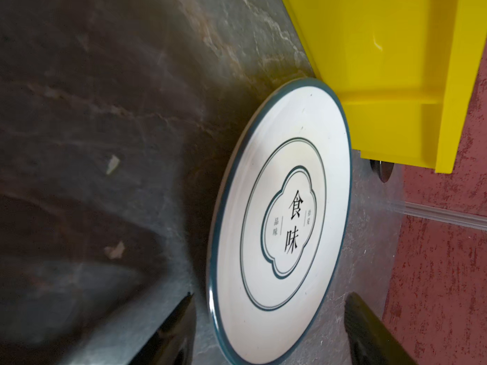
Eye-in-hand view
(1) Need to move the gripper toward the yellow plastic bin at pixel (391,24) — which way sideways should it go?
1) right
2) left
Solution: 1) right
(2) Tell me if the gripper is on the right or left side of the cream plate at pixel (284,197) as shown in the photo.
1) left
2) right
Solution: 1) left
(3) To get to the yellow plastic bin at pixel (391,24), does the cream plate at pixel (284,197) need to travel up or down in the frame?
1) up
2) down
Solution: 1) up
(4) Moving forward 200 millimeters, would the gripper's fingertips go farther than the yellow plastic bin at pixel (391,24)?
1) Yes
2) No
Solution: 1) Yes
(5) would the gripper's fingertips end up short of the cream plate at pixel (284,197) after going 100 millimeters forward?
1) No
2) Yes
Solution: 1) No
